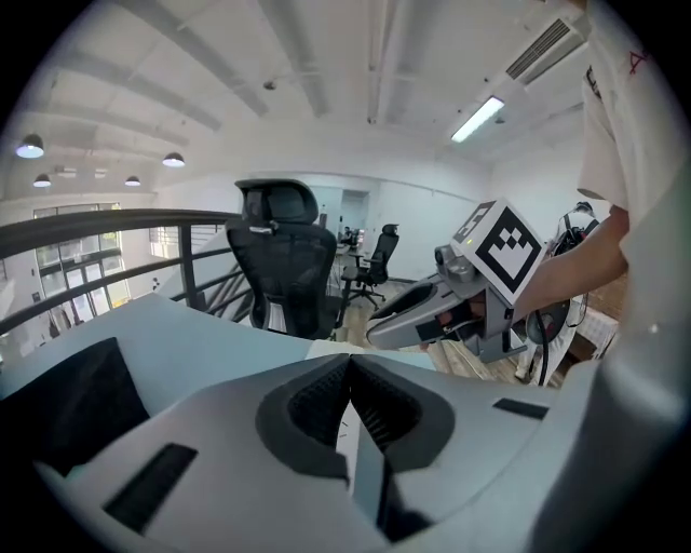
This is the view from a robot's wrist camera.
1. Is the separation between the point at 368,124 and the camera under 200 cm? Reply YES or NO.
NO
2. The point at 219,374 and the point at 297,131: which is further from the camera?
the point at 297,131
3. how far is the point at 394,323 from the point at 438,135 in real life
455 cm
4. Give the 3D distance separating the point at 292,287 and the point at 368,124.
397 cm
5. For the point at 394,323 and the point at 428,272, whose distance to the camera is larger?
the point at 428,272
